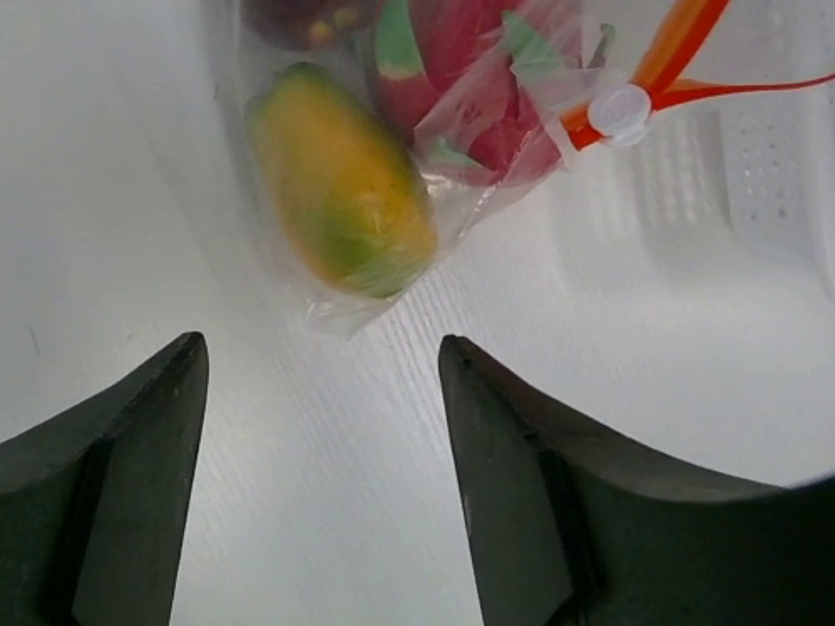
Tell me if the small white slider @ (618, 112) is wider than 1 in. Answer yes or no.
no
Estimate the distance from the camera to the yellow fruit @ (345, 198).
10.4 in
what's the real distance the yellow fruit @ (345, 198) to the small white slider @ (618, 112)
4.5 in
